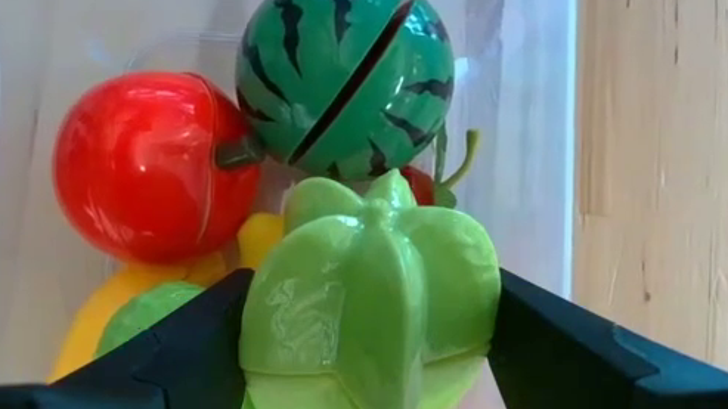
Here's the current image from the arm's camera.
From the image, the width of the red fruit is estimated at six centimetres.
The green pepper located at (371,315) lies at a distance from the red fruit located at (141,163) of about eight centimetres.
Between the red fruit and the green pepper, the greater distance from the camera belongs to the red fruit.
